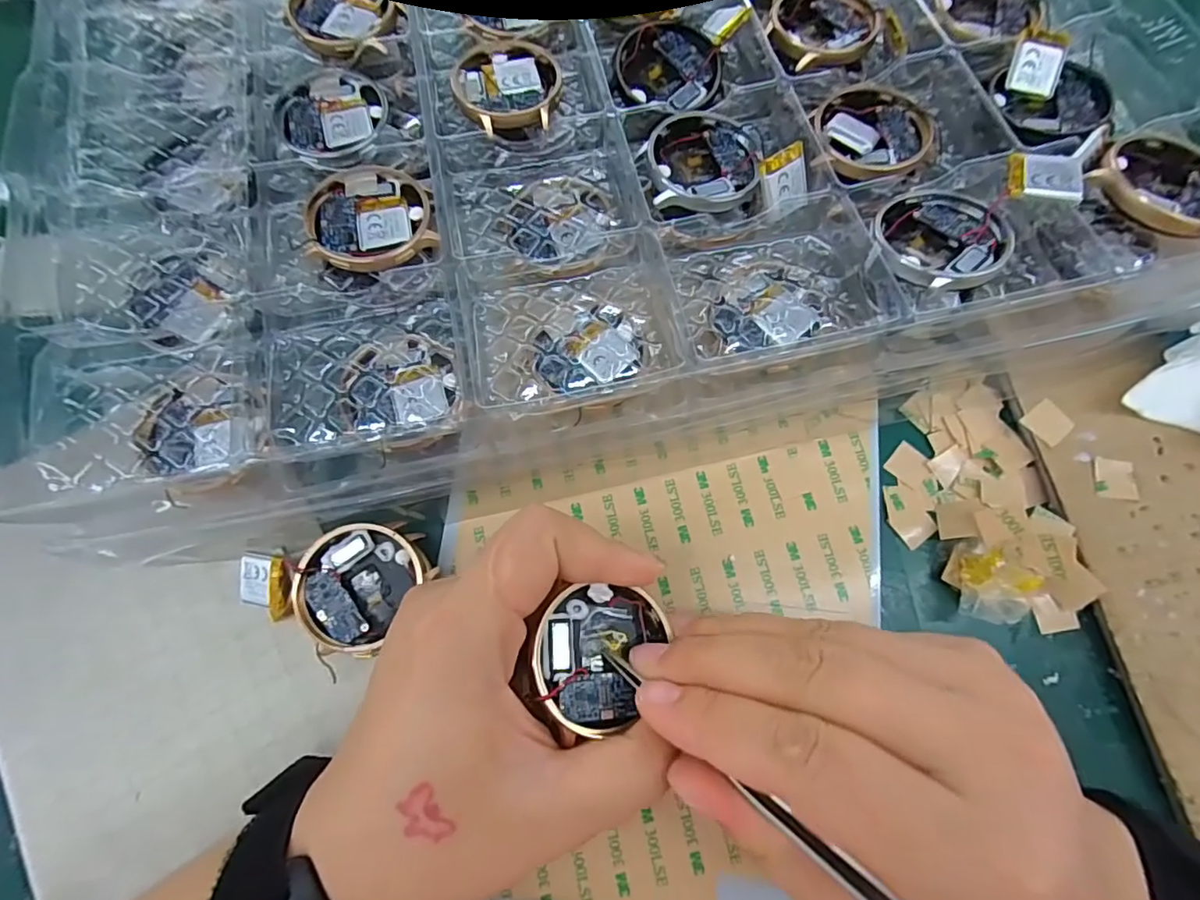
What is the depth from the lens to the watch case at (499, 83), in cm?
23.2
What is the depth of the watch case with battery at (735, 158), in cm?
21.2
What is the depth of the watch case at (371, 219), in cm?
21.0
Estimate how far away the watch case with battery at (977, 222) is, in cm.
19.5
